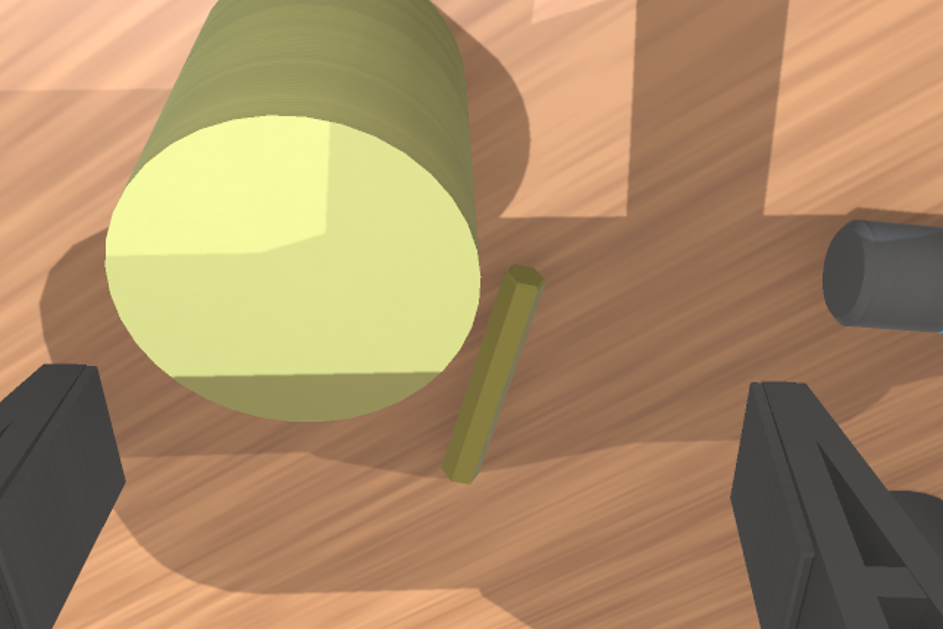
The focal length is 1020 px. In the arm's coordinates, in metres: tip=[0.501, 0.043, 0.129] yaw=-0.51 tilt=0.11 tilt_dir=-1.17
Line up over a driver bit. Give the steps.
Driver bit: pixel (492, 372)
Where the gripper would land: (425, 247)
Offset right in the picture ≈ 0.008 m
Offset up in the picture ≈ -0.017 m
Picture right, in the arm's axes = (cos(yaw), sin(yaw)) = (cos(-0.51), sin(-0.51)) = (0.873, -0.488)
Picture up, in the arm's axes = (-sin(yaw), cos(yaw)) = (0.488, 0.873)
Move = offset right * picture right + offset up * picture up = 0.008 * (0.873, -0.488) + (-0.017) * (0.488, 0.873) = (-0.001, -0.019) m
Target = tip + move = (0.501, 0.043) + (-0.001, -0.019) = (0.500, 0.024) m
Length of the move = sqrt((-0.001)^2 + (-0.019)^2) = 0.019 m
Lined up before the move (within 0.02 m)? 0.019 < 0.02, so yes
